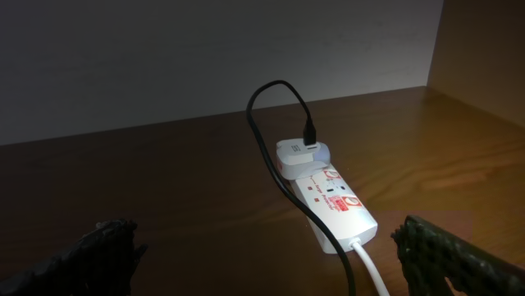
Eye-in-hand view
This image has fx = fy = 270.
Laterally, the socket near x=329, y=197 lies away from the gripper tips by 3.2 in right.
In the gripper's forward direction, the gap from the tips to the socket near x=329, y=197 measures 7.5 in.
